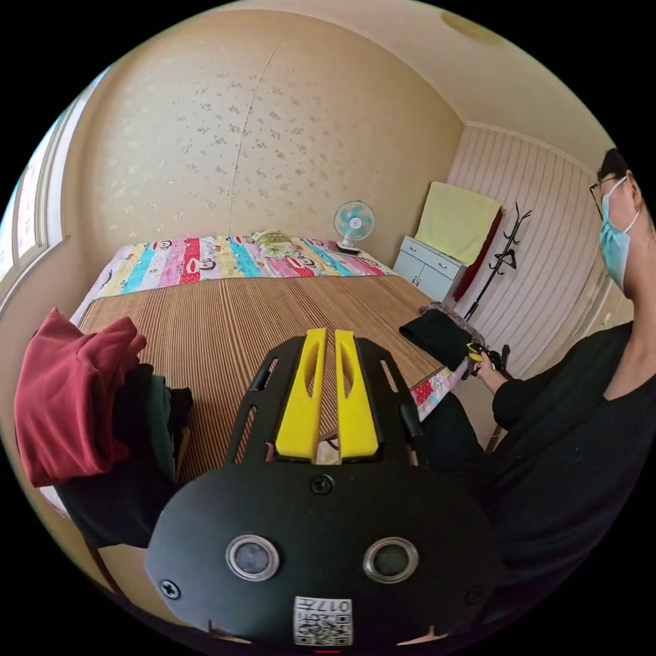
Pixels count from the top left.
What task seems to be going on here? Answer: Handling clothes on a bed with grippers
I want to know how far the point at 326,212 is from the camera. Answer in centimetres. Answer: 213cm
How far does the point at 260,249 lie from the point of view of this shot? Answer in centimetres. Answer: 161cm
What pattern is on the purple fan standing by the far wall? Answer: The fan by the far wall isn't purple; it is white and green with no obvious pattern.
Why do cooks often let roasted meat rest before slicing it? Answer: Resting helps the meat hold on to more of its juices when it is cut.
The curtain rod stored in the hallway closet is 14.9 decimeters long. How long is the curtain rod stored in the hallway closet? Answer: The curtain rod is 14.9 decimeters long.
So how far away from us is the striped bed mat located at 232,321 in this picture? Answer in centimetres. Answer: 78cm
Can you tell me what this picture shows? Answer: A fisheye view of a bedroom shows a black and yellow gripper in front of a bed, with dark and red clothing at the left and a masked person at the right.
